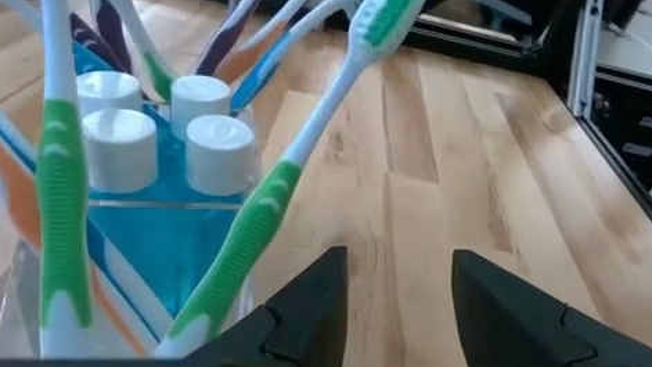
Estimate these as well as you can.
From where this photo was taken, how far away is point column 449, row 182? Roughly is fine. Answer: Roughly 34 cm from the viewpoint.
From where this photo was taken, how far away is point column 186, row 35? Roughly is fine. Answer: Roughly 47 cm from the viewpoint.
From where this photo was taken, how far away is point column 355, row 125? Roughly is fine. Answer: Roughly 38 cm from the viewpoint.
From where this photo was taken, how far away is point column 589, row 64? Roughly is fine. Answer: Roughly 51 cm from the viewpoint.
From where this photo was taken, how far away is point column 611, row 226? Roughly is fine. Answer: Roughly 33 cm from the viewpoint.
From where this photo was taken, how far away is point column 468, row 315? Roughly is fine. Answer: Roughly 9 cm from the viewpoint.
